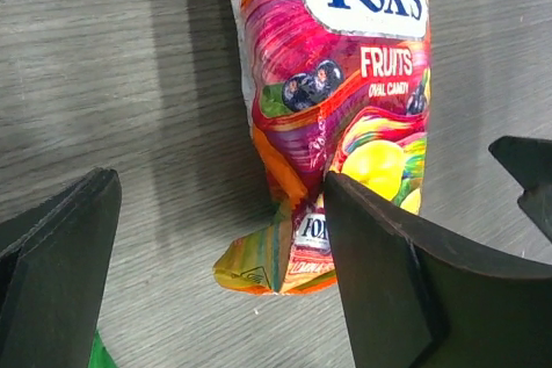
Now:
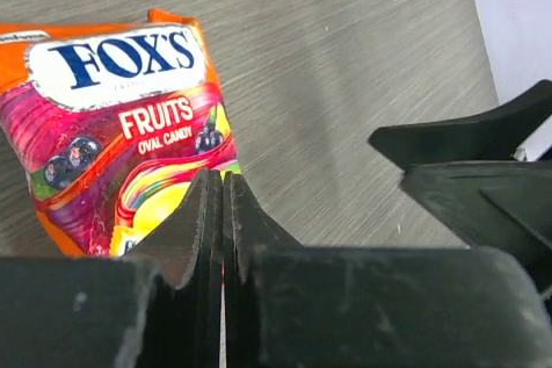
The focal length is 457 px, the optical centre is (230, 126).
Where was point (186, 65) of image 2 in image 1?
[415, 15]
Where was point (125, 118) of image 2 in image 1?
[365, 54]
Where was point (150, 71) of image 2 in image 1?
[389, 10]
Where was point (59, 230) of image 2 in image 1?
[278, 154]
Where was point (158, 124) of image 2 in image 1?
[386, 71]
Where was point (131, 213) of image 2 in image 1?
[344, 156]
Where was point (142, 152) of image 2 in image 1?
[370, 95]
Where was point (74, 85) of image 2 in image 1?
[331, 2]
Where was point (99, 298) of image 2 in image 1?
on the gripper
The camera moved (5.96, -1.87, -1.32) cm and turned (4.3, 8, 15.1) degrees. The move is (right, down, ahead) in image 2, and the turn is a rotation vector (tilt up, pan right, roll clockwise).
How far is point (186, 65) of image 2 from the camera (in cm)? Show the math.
Match in image 1: (415, 15)
Lens distortion: small
Corrected for the turn = (415, 15) rotated by (-4.3, -8, -15.1) degrees = (314, 21)
Shift in x = 314 - 186 = 128 px
Pixels from centre = 314 - 230 = 84 px
Depth = (focal length * move right - pixels from centre * move ahead) / shift = (457 * 5.96 - 84 * (-1.32)) / 128 = (2723.72 - (-110.88)) / 128 = 2834.6 / 128 = 22.1 cm
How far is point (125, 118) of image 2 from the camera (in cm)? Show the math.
Match in image 1: (365, 54)
Lens distortion: small
Corrected for the turn = (365, 54) rotated by (-4.3, -8, -15.1) degrees = (280, 67)
Shift in x = 280 - 125 = 155 px
Pixels from centre = 280 - 230 = 50 px
Depth = (focal length * move right - pixels from centre * move ahead) / shift = (457 * 5.96 - 50 * (-1.32)) / 155 = (2723.72 - (-66)) / 155 = 2789.72 / 155 = 18.0 cm
